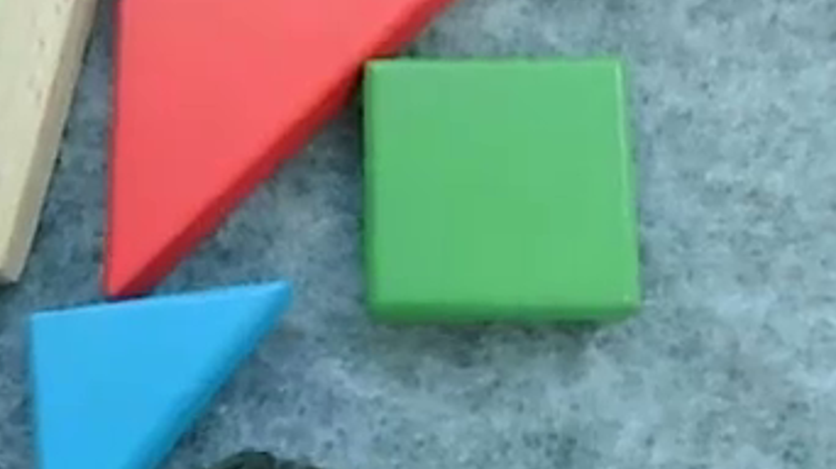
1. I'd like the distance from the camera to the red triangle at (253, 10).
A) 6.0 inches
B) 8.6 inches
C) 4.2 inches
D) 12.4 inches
A
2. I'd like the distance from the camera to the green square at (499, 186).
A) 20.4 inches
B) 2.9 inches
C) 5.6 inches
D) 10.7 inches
C
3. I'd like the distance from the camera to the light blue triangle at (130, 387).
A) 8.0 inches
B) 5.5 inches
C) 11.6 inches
B
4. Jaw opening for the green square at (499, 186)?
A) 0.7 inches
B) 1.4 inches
B
